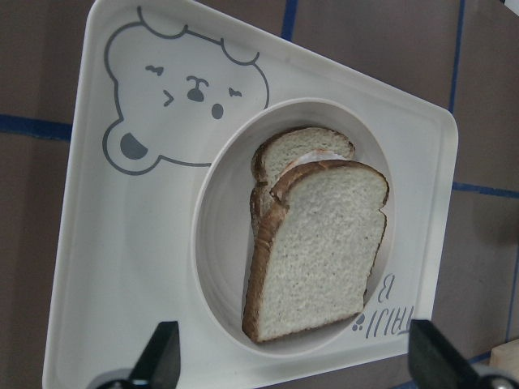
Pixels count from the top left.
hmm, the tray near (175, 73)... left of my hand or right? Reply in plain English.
left
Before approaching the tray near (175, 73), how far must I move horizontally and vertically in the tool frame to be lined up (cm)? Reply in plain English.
Shift 6.8 cm to the left and 12.6 cm up.
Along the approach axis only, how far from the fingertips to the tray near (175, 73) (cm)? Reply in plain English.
Roughly 9.3 cm.
